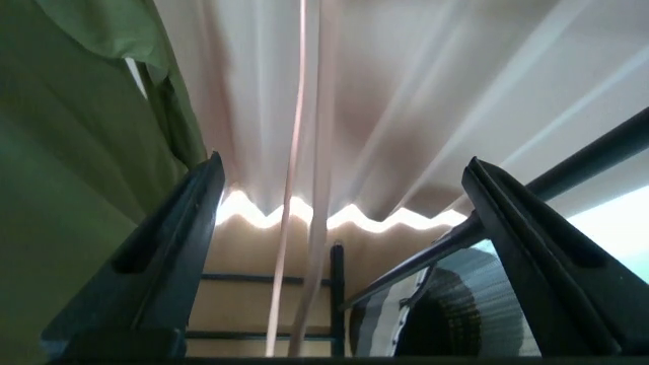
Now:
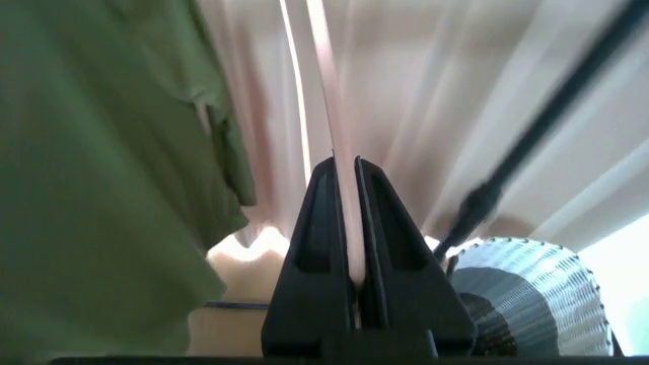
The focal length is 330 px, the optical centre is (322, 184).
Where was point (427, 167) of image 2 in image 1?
[414, 141]
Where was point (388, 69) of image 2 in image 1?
[391, 29]
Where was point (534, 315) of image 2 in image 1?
[503, 292]
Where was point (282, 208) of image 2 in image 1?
[250, 172]
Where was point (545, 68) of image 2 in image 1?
[566, 43]
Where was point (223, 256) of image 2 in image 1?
hidden
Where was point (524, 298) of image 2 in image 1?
[494, 275]
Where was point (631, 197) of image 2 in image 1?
[609, 181]
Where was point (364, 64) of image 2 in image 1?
[362, 20]
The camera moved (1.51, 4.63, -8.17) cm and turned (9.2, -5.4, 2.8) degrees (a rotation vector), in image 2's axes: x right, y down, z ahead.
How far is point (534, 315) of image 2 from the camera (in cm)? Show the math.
Match in image 1: (503, 292)
Lens distortion: small
Without the rotation = (503, 292) rotated by (-9.2, 5.4, -2.8) degrees = (568, 352)
Parallax in y = 352 - 315 = 37 px
Pixels from centre = 352 - 184 = 168 px
Depth = (focal length · move down - pixels from centre · move ahead) / parallax = (330 · 4.63 - 168 · (-8.17)) / 37 = (1527.9 - (-1372.56)) / 37 = 2900.46 / 37 = 78.4 cm
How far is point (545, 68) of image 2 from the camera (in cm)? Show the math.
Match in image 1: (566, 43)
Lens distortion: small
Without the rotation = (566, 43) rotated by (-9.2, 5.4, -2.8) degrees = (595, 82)
Parallax in x = 595 - 545 = 50 px
Pixels from centre = 595 - 322 = 273 px
Depth = (focal length · move right - pixels from centre · move ahead) / parallax = (330 · 1.51 - 273 · (-8.17)) / 50 = (498.3 - (-2230.41)) / 50 = 2728.71 / 50 = 54.6 cm
